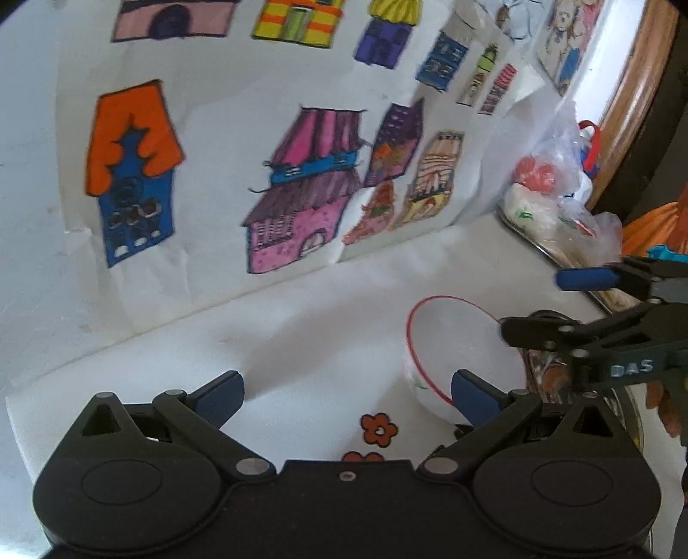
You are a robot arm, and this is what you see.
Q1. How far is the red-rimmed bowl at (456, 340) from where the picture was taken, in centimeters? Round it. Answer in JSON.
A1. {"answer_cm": 20}

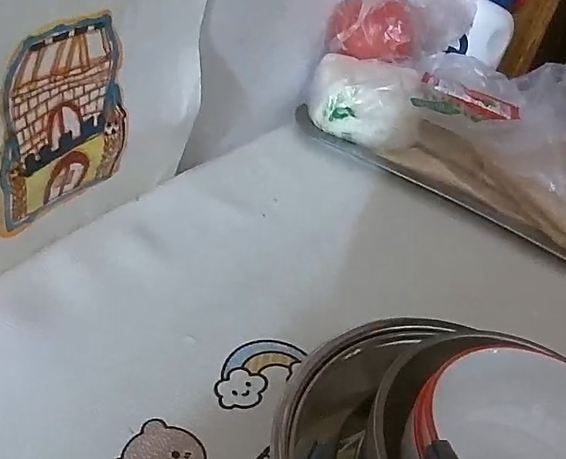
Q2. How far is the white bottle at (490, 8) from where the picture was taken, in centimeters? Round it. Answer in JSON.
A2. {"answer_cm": 48}

